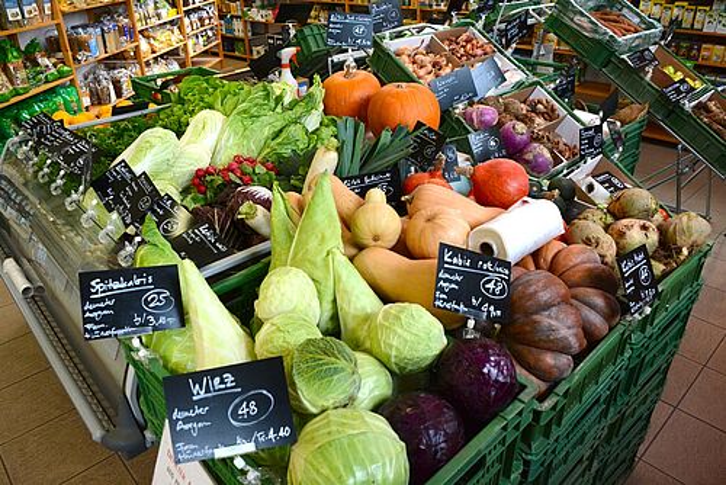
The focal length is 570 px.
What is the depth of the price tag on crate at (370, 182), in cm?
162.1
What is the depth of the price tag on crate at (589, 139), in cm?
219.3
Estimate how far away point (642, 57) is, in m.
3.24
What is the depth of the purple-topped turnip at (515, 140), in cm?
228.1
